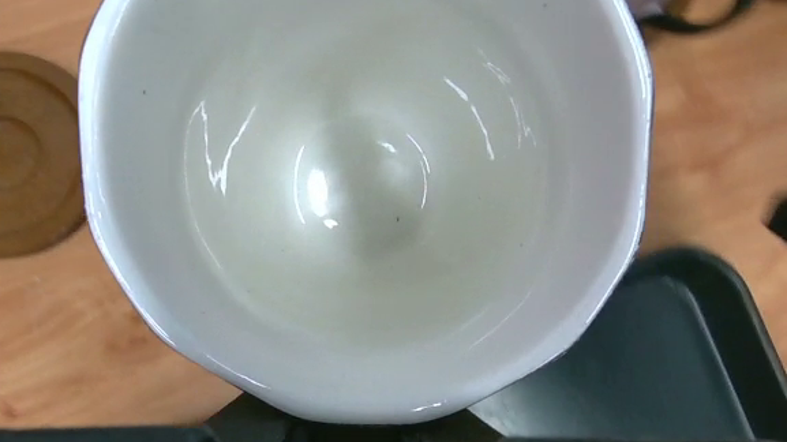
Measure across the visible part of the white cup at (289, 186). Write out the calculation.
Actual span ≈ 8.7 cm
Opposite edges: (85, 186), (645, 186)
Span in the image = 645 - 85 = 560 px
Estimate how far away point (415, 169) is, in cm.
11.7
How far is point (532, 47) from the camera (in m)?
0.09
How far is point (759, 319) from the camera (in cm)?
27.9
